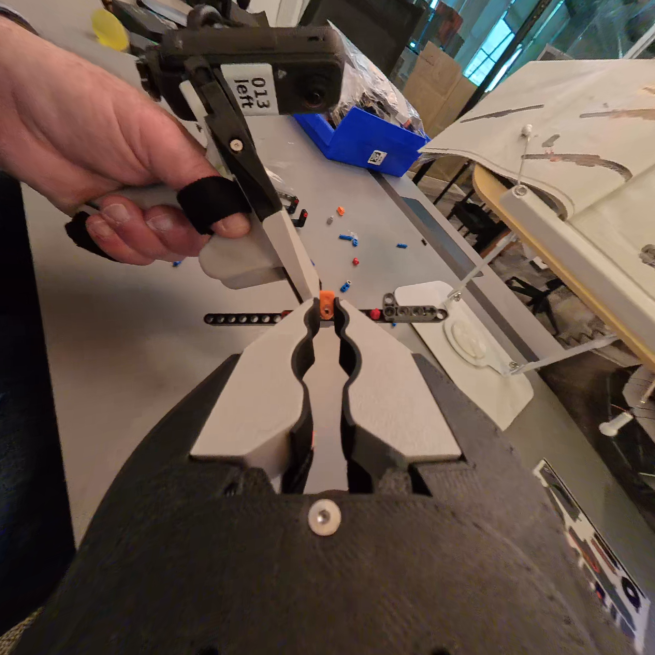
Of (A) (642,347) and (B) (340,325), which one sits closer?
(B) (340,325)

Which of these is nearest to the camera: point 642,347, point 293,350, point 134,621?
point 134,621

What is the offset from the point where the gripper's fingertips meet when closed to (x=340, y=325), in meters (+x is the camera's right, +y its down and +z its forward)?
(0.006, 0.014, -0.027)

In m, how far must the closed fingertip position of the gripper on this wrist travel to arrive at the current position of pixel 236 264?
0.060

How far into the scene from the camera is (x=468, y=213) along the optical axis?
1948 mm

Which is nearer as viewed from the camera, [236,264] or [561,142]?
[236,264]

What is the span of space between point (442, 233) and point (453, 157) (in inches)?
144.83

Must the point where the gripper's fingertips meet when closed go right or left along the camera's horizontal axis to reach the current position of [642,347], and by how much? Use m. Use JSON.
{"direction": "right", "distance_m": 0.278}

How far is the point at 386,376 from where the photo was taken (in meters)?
0.085

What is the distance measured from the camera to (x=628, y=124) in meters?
0.263

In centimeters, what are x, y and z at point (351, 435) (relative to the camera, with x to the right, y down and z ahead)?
(0.6, 2.8, 7.2)

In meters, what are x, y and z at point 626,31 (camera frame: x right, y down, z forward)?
(3.454, -3.426, 3.178)

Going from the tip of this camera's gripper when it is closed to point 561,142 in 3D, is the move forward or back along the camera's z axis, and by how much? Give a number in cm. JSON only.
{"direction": "forward", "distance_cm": 13.2}

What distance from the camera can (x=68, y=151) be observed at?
14.2 centimetres

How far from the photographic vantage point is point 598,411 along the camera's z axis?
0.400 meters

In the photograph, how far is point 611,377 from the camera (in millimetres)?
389

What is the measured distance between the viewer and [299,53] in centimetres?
16.7

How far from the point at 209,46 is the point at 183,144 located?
73mm

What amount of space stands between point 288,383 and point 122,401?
0.159 meters

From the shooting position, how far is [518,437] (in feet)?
1.120

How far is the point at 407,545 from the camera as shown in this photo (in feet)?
0.151

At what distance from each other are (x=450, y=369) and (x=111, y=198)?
1.198 feet

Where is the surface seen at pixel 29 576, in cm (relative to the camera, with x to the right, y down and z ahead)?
(-19.2, 16.0, 17.7)

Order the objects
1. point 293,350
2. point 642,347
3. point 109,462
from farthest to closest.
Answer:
point 642,347 > point 109,462 > point 293,350

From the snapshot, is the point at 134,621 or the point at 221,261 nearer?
the point at 134,621

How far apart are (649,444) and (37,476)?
636 millimetres
